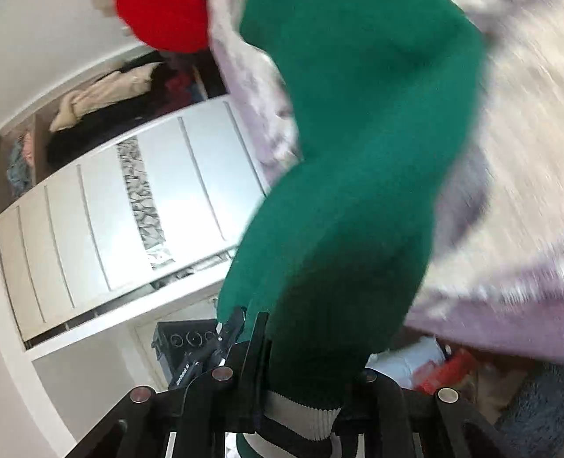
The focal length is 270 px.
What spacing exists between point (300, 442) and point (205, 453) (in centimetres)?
3.7

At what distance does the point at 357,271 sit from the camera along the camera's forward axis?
8.0 cm

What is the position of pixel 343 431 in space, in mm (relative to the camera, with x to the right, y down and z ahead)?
(18, 63, 66)

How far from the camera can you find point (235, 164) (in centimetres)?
173.0

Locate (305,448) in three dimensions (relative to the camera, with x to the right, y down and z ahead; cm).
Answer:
(0.6, 6.9, 6.6)

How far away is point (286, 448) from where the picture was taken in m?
0.067

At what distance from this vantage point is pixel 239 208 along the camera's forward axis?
1.677 m

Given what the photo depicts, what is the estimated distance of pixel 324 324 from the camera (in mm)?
80

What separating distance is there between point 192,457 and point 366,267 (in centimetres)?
7.1

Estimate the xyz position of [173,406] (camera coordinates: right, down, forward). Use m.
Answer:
(-0.034, 0.053, 0.065)

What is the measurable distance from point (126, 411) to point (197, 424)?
24 mm

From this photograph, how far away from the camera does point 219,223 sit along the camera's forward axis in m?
1.649

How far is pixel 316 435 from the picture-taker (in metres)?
0.065

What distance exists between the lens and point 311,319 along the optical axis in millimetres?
81

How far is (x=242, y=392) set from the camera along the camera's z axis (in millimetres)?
69
